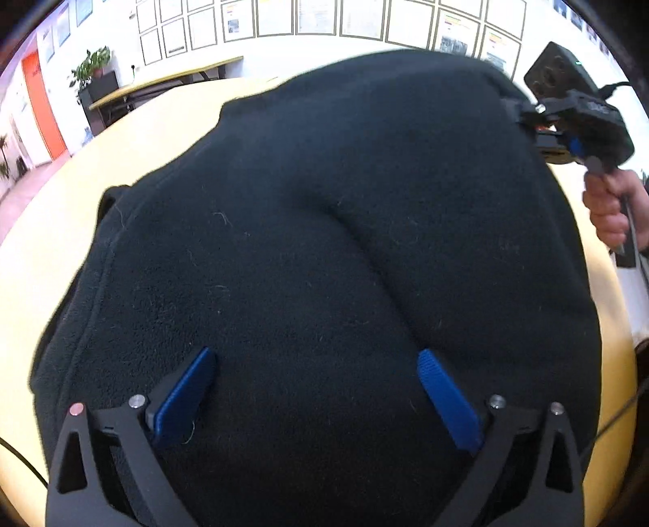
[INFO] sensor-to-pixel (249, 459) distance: 3.6 in
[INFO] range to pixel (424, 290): 4.6 in
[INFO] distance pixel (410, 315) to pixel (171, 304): 5.4 in
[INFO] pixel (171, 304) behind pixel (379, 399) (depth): 1.1 in
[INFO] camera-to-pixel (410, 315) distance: 4.8 in
